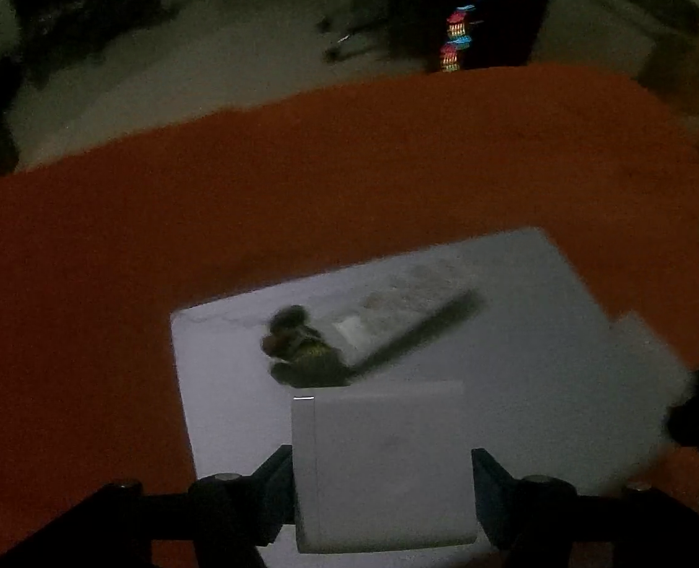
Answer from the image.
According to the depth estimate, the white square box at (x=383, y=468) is 13.1 cm from the camera.
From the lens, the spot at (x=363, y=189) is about 51.5 cm away.
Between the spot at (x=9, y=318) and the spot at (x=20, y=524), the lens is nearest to the spot at (x=20, y=524).
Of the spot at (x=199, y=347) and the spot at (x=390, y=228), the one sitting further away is the spot at (x=390, y=228).
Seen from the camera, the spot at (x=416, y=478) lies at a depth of 13.0 cm.
